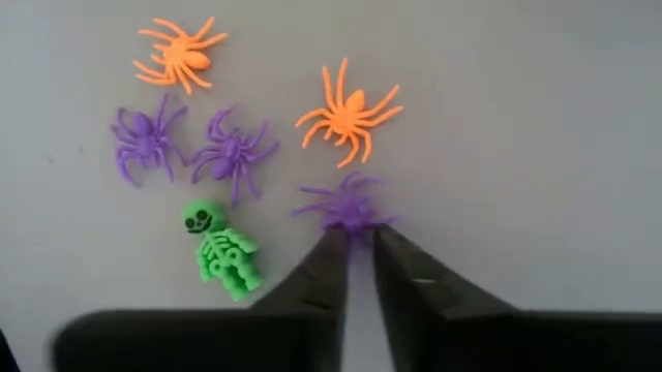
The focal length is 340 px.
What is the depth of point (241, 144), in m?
0.124
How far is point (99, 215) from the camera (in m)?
0.132
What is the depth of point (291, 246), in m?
0.121
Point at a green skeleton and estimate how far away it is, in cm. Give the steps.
Position in the image: (223, 248)
Edges: (209, 201), (240, 299)
Apparent size = sqrt((240 - 209)^2 + (299 - 201)^2) = 103 px
Real size: about 3.7 cm
Distance from the camera = focal length * real size / apparent size = 340 * 3.7 / 103 = 12.2 cm
